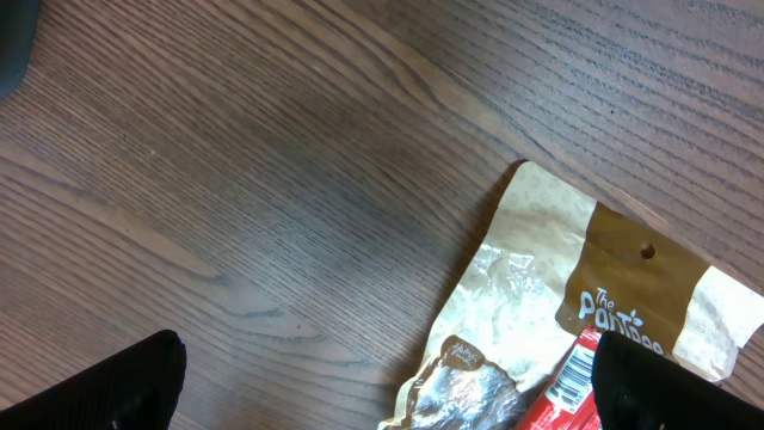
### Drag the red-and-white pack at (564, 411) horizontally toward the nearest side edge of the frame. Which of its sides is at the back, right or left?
left

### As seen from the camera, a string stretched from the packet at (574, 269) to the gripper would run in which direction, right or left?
left

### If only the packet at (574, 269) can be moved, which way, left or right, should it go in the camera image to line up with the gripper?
left

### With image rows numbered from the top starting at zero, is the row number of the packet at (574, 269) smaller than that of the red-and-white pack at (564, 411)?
yes

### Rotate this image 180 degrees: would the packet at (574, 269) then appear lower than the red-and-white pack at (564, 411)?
yes

